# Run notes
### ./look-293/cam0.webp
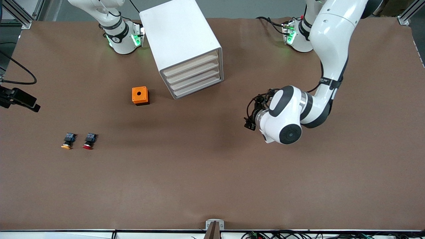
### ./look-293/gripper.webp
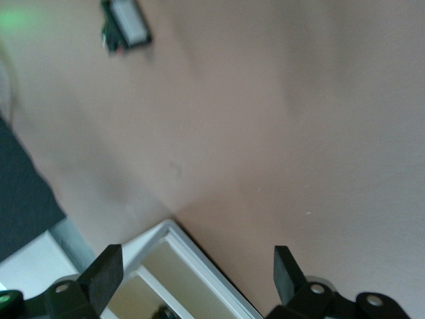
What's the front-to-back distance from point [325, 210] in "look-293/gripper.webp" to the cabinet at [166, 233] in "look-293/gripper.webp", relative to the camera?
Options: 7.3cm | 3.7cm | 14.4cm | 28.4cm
14.4cm

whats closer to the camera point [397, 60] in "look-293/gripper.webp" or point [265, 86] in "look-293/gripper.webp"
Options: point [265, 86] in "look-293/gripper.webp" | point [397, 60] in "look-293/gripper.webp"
point [397, 60] in "look-293/gripper.webp"

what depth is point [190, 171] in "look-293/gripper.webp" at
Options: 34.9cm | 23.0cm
34.9cm

